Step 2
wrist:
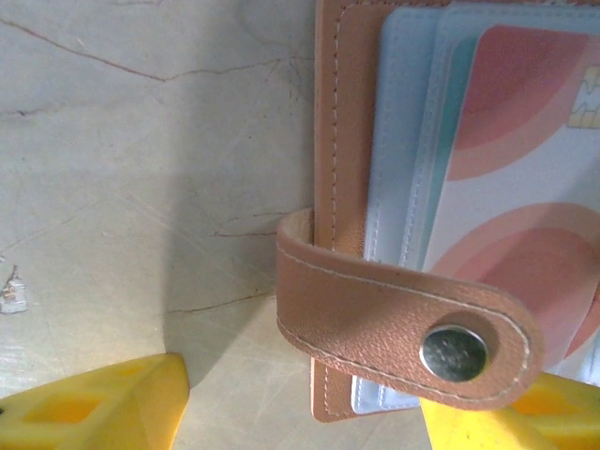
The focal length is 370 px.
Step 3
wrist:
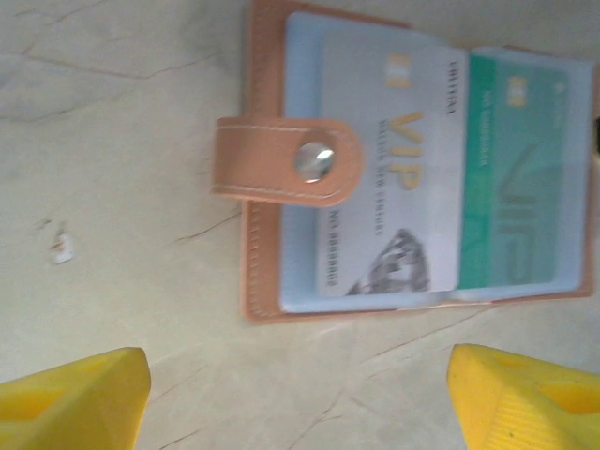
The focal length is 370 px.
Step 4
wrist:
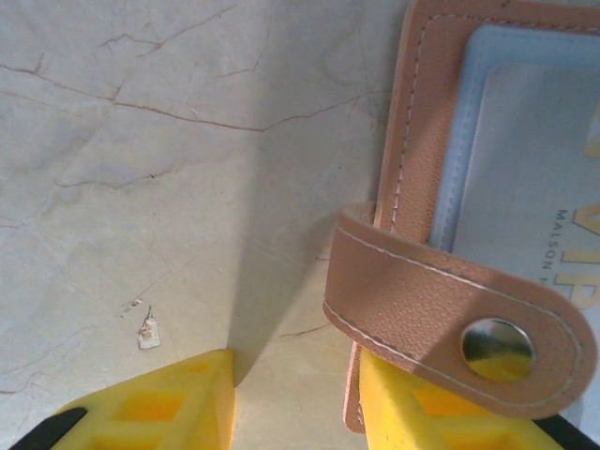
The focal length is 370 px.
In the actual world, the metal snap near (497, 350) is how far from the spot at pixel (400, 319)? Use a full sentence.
The vector from the metal snap near (497, 350) to the spot at pixel (400, 319) has a length of 0.6 inches.
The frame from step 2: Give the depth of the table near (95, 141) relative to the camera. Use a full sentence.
The range from the camera to the table near (95, 141) is 2.6 inches.
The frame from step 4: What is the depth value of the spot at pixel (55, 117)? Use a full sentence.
The distance between the lens and the spot at pixel (55, 117) is 2.9 inches.
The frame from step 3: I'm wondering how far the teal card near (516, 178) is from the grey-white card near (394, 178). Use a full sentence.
The grey-white card near (394, 178) and the teal card near (516, 178) are 2.2 inches apart.
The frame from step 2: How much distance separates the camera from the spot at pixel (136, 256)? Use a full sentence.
The spot at pixel (136, 256) lies at roughly 3.0 inches from the camera.
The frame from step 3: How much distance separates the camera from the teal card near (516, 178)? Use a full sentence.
The z-distance from the camera to the teal card near (516, 178) is 5.6 inches.
